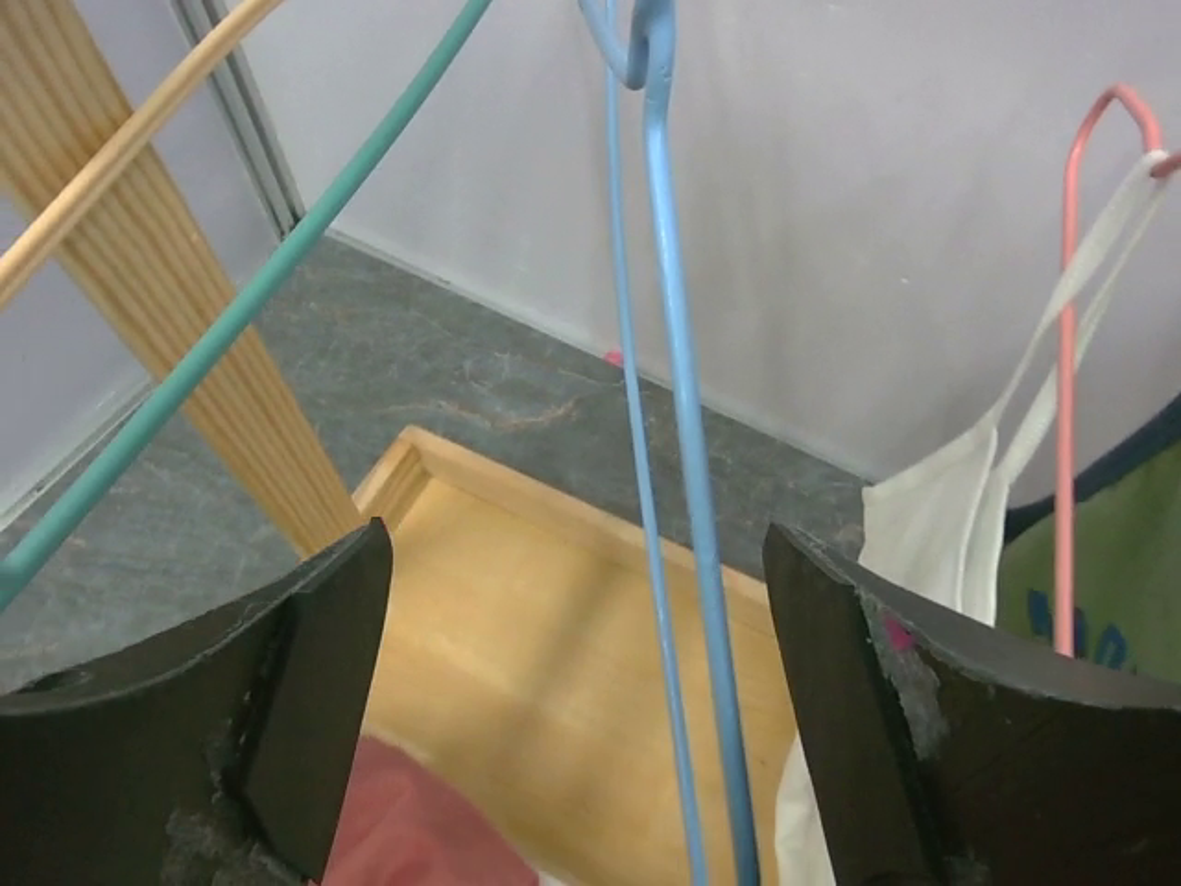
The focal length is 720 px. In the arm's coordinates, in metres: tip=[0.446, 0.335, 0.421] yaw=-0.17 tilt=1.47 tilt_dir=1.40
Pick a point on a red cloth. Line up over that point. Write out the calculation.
Red cloth: at (408, 831)
Going straight down, the gripper lands at: (570, 816)
Offset right in the image ≈ -0.076 m
Offset up in the image ≈ -0.026 m
Image right, in the arm's axes = (cos(yaw), sin(yaw)) = (cos(-0.17), sin(-0.17)) = (0.986, -0.169)
Image up, in the arm's axes = (-sin(yaw), cos(yaw)) = (0.169, 0.986)
Move = offset right × image right + offset up × image up = -0.076 × (0.986, -0.169) + (-0.026) × (0.169, 0.986) = (-0.079, -0.013) m
New position = tip + move = (0.446, 0.335) + (-0.079, -0.013) = (0.367, 0.322) m
Distance to move = √((-0.079)² + (-0.013)²) = 0.080 m
Already lined up (within 0.02 m)? 0.080 ≥ 0.02, so no
